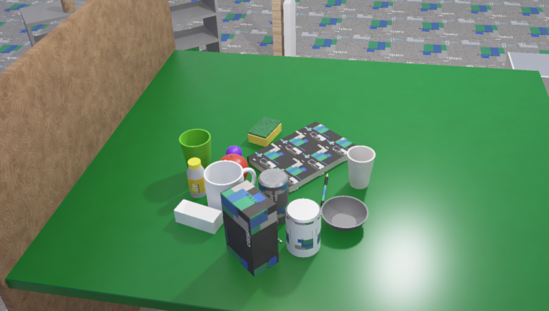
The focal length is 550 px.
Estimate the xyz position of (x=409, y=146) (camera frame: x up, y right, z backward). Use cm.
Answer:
(2.4, 36.5, -149.9)

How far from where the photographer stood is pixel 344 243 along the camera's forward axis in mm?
1220

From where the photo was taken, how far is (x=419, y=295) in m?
1.10

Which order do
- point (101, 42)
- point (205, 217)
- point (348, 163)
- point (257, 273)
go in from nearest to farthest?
point (257, 273) < point (205, 217) < point (348, 163) < point (101, 42)

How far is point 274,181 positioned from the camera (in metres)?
1.21

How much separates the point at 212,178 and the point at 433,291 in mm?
556

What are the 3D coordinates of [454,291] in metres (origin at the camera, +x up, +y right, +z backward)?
(-0.271, 0.359, -1.106)

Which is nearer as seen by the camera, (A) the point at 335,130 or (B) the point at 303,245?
(B) the point at 303,245

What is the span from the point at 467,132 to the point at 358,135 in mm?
302

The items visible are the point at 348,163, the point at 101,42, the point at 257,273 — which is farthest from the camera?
the point at 101,42

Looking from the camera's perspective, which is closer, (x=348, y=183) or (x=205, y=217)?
(x=205, y=217)

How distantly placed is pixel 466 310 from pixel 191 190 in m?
0.67

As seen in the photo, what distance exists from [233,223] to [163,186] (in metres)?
0.34

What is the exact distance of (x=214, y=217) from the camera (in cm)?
124.7

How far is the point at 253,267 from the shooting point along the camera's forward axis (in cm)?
113.5

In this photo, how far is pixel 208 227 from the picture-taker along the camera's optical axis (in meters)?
1.25

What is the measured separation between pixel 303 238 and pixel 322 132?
451mm

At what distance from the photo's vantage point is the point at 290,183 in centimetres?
135.6

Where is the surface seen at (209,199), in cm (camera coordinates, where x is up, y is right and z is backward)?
(-10.1, -15.1, -128.4)

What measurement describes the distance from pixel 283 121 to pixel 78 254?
0.69 metres

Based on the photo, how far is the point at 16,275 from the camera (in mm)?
1178

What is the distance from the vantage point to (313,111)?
5.430ft

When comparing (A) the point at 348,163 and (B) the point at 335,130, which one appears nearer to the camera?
(A) the point at 348,163
